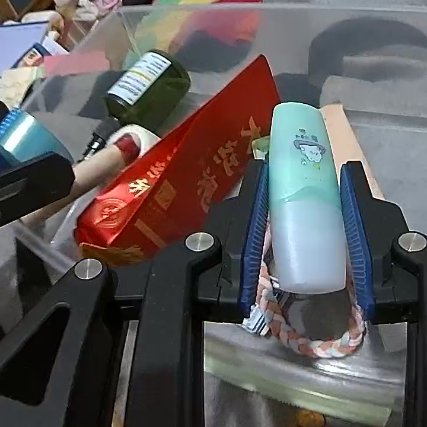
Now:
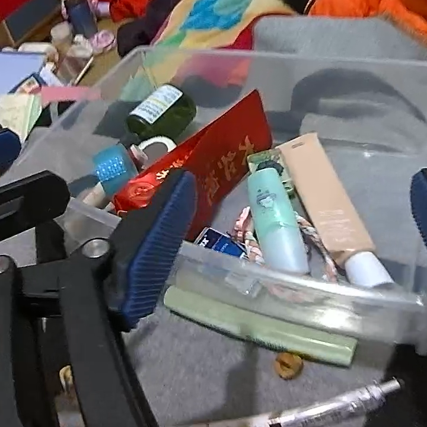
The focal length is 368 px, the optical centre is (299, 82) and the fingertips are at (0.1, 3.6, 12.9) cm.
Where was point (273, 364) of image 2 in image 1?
[288, 422]
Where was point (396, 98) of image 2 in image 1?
out of view
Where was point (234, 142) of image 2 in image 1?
[235, 126]
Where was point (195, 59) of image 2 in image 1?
[197, 15]
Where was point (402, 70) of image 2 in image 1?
out of view
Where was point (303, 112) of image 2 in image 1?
[323, 75]
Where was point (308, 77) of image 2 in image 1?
[328, 30]
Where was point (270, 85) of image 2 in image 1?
[283, 41]
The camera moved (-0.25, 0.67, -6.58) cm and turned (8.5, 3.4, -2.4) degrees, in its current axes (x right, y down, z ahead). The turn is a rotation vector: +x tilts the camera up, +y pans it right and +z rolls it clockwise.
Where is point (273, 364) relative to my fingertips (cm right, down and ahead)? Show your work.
In image 1: (288, 422)
Lens distortion: too large to triangulate
Depth ≈ 14.6 cm
Right of the camera ≈ -1.3 cm
Down from the camera ≈ 14.3 cm
Offset = (right, down, depth) − fingertips = (-1.3, 14.3, 14.6) − (0.1, 3.6, 12.9) = (-1.4, 10.7, 1.7) cm
Between the fingers? no
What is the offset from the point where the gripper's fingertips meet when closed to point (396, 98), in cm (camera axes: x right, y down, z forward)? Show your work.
In image 1: out of view, so can't triangulate
Depth ≈ 24.7 cm
Right of the camera ≈ 6.7 cm
Down from the camera ≈ 1.1 cm
Offset = (right, down, depth) − fingertips = (6.7, 1.1, 24.7) − (0.1, 3.6, 12.9) = (6.6, -2.5, 11.8) cm
Between the fingers? no
